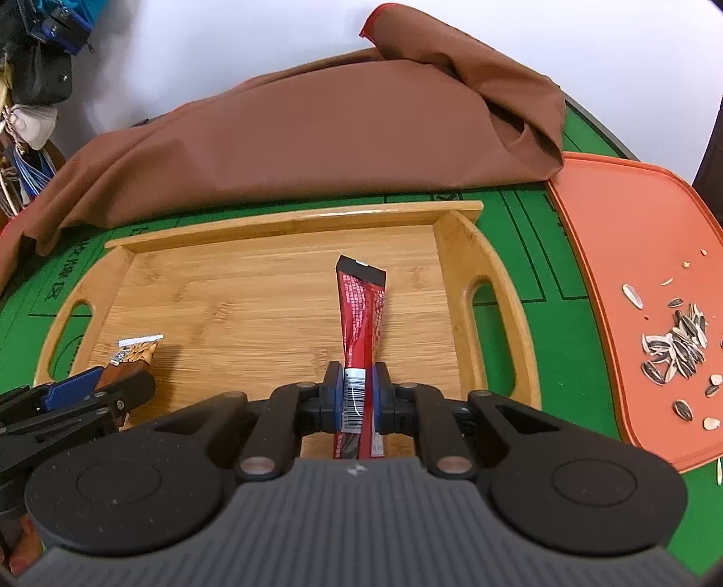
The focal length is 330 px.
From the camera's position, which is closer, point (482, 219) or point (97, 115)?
point (482, 219)

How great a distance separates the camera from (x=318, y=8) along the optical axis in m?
0.557

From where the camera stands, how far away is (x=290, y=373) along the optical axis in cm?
20.3

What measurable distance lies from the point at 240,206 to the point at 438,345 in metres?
0.250

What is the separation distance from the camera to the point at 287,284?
0.249 m

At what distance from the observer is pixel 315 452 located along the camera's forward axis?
0.156m

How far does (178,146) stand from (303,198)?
0.158 metres

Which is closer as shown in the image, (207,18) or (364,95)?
(364,95)

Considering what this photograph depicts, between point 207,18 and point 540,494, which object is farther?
point 207,18

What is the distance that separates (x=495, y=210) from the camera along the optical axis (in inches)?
11.58

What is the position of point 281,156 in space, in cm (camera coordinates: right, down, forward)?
(-7.5, -13.1, 31.5)

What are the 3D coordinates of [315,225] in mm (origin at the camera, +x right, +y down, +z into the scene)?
(-35, -52, 277)

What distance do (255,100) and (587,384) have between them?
41.8cm

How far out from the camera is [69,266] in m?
0.330

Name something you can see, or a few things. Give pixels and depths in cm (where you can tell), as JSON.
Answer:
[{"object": "orange mat", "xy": [633, 252], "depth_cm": 23.6}, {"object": "brown packet", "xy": [135, 355], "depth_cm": 18.4}, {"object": "long red snack stick packet", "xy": [361, 325]}, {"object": "tray", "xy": [253, 307], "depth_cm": 23.8}]

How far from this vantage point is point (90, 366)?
218 mm

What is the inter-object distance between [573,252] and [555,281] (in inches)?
1.66

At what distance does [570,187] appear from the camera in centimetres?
30.0
